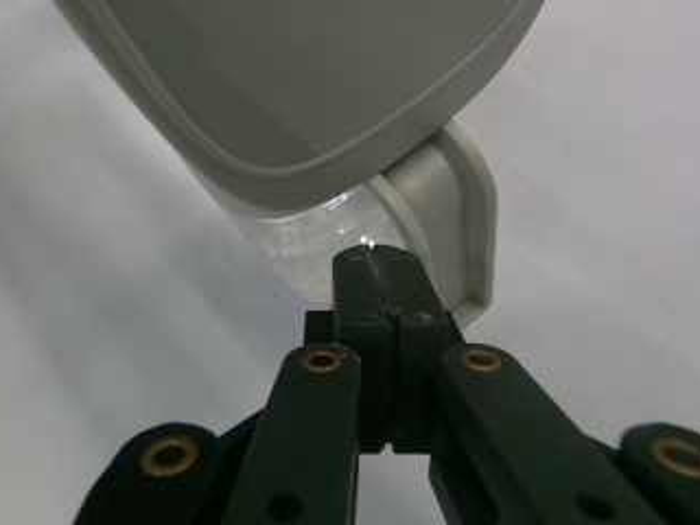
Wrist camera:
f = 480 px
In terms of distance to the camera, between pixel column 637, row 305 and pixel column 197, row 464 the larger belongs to pixel column 637, row 305.
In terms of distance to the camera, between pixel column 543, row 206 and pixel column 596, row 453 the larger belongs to pixel column 543, row 206.
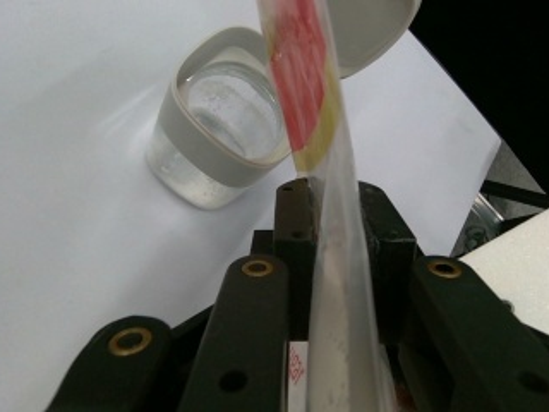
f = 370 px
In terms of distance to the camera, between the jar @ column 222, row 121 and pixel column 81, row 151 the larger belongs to the jar @ column 222, row 121.
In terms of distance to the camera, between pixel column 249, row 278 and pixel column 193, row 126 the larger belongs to pixel column 193, row 126.
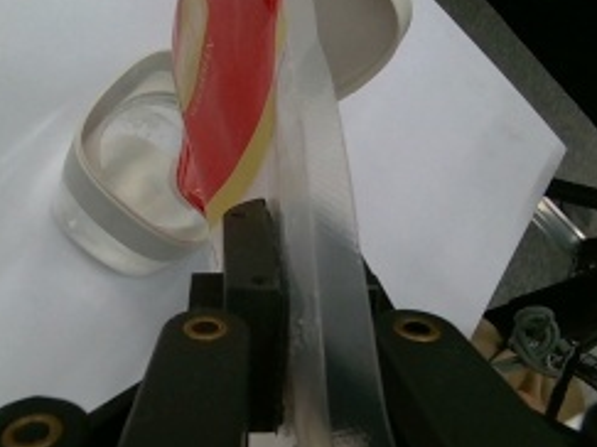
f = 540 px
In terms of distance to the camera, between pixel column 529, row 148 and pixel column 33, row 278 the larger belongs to pixel column 529, row 148.
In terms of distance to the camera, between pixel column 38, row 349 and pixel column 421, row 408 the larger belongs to pixel column 38, row 349.
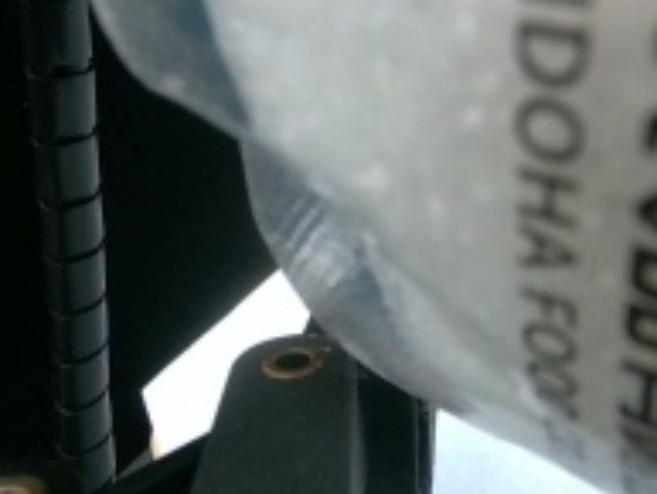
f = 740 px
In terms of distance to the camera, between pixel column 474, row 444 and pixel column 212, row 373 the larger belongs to pixel column 212, row 373.
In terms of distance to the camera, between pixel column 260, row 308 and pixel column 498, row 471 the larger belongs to pixel column 260, row 308.
